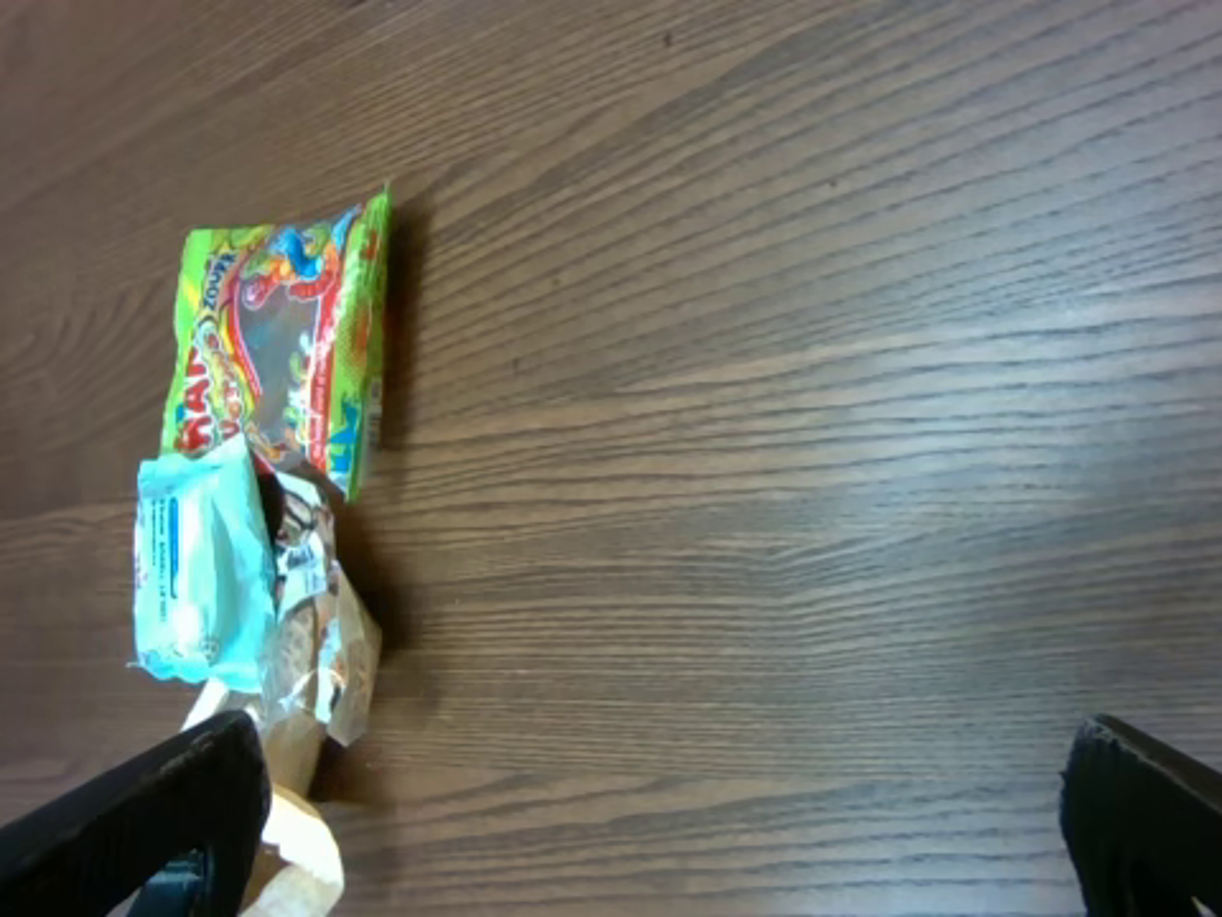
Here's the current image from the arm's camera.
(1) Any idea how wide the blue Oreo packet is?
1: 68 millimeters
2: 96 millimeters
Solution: 1
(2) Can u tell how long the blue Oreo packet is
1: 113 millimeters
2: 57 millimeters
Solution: 1
